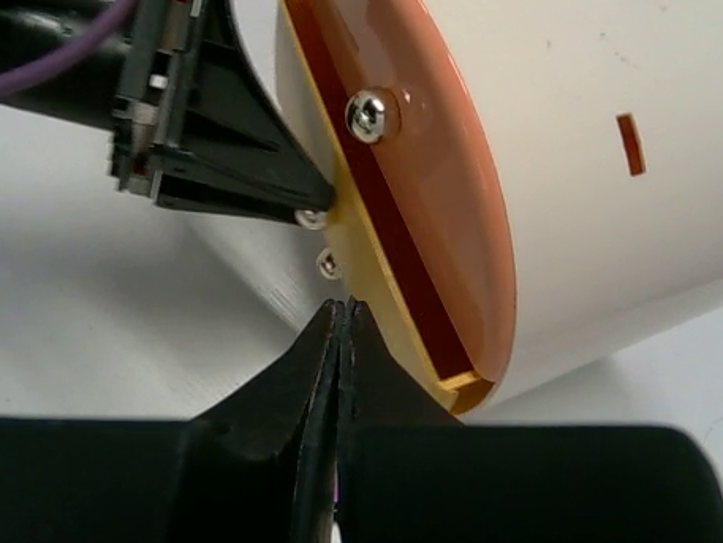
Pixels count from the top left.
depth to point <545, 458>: 0.03 m
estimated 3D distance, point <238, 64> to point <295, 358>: 0.21 m
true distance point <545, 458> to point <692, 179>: 0.23 m
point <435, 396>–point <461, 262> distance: 0.07 m
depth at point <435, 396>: 0.26 m
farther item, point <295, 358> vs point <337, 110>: Point <337, 110>
